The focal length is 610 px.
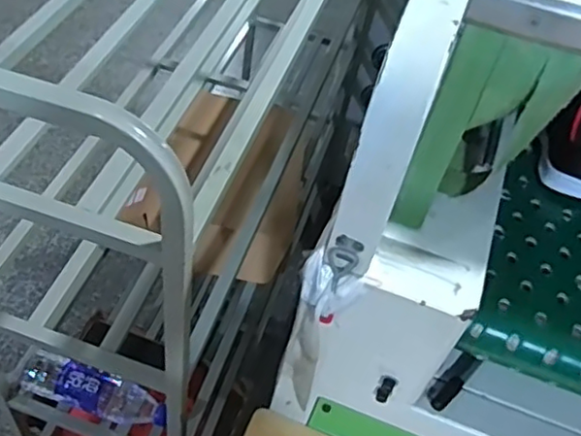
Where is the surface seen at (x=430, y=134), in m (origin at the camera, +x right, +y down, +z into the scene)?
(0.126, -0.075, 0.588)

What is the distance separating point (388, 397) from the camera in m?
0.646

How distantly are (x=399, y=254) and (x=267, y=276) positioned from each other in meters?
0.492

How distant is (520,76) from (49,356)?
2.393 ft

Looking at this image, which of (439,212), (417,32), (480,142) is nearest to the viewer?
(417,32)

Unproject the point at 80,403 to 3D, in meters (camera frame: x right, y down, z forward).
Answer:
(-0.309, 0.272, 0.858)

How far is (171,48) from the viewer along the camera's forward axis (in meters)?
1.108

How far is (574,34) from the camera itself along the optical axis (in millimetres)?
511

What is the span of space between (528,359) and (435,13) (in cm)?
34.1

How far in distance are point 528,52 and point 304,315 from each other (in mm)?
297

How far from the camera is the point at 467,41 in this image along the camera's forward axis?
1.773 ft

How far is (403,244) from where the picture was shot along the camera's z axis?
58.1cm

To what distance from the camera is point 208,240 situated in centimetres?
102.9

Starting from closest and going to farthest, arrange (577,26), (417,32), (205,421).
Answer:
(417,32) → (577,26) → (205,421)

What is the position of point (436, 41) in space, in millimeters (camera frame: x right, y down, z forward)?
(99, -120, 447)

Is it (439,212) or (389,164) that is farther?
(439,212)

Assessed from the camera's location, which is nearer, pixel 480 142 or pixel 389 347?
pixel 389 347

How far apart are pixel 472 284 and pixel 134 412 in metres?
0.556

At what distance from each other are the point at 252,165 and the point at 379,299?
2.114ft

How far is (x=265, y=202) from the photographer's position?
0.897m

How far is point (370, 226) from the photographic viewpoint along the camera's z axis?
50.6 centimetres

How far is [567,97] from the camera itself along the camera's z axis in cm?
54.4

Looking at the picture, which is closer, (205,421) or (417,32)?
(417,32)
